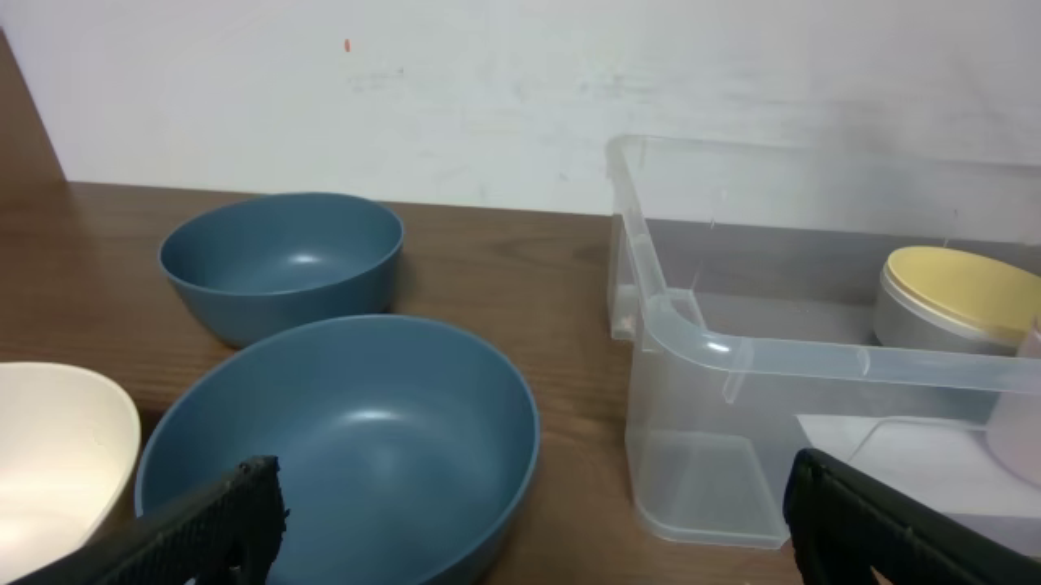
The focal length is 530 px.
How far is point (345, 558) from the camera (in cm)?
25.0
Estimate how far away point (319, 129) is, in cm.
57.2
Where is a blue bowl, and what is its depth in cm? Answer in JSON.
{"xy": [280, 262], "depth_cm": 46.1}
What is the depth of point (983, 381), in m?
0.18
